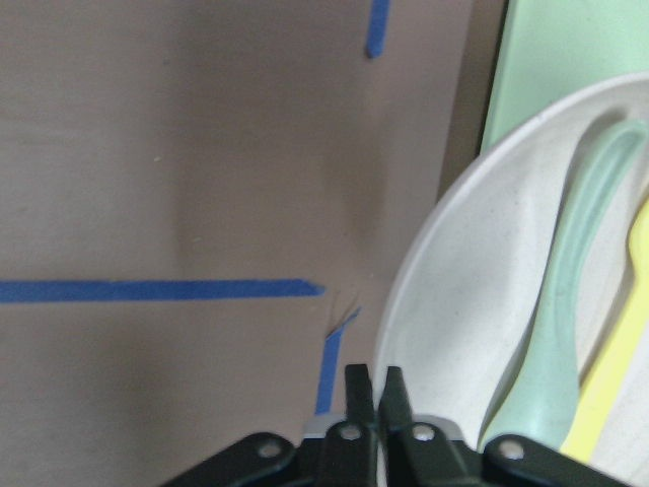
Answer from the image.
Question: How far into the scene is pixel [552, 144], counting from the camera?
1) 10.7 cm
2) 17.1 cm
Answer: 2

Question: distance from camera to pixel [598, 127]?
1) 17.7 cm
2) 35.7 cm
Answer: 1

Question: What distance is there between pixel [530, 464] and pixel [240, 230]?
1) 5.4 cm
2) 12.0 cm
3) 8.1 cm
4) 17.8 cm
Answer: 4

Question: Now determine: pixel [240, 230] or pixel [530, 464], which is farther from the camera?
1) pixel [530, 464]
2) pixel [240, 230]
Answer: 2

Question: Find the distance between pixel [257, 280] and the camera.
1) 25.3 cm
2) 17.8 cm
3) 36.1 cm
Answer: 1

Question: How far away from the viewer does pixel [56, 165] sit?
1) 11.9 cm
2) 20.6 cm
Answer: 2

